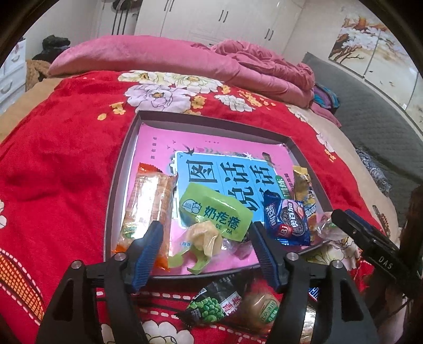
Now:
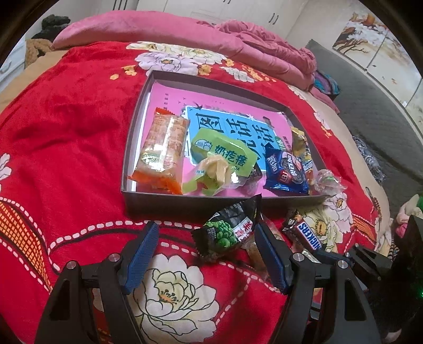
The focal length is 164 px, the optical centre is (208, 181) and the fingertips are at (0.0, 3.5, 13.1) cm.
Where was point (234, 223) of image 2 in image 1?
[222, 298]
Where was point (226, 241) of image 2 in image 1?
[212, 317]
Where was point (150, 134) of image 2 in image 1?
[131, 201]
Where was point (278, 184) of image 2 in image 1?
[277, 239]
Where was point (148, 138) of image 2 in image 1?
[129, 207]
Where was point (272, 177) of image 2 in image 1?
[270, 231]
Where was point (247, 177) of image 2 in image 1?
[240, 241]
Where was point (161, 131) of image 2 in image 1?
[143, 197]
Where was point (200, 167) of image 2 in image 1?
[186, 238]
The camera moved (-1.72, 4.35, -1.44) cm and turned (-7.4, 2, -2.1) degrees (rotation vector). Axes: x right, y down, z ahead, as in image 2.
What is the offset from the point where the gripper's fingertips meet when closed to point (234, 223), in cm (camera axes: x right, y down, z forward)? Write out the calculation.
Same point in image 1: (222, 298)
Lens distortion: too large to triangulate
Depth by eye: about 13.2 cm
Right of the camera: about 2.2 cm
Down from the camera: about 3.5 cm
From the fingertips = (right, down, depth) - fingertips = (2.2, 3.5, 13.2) - (0.0, 3.5, 13.1) = (2.2, 0.0, 0.1) cm
Between the fingers? maybe
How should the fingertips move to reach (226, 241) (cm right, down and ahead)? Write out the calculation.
Same point in image 1: (212, 317)
Lens distortion: too large to triangulate
Depth by eye: about 11.8 cm
Right of the camera: about 1.4 cm
Down from the camera: about 4.5 cm
From the fingertips = (right, down, depth) - fingertips = (1.4, 4.5, 11.8) - (0.0, 3.5, 13.1) = (1.4, 1.0, -1.3) cm
Between the fingers? yes
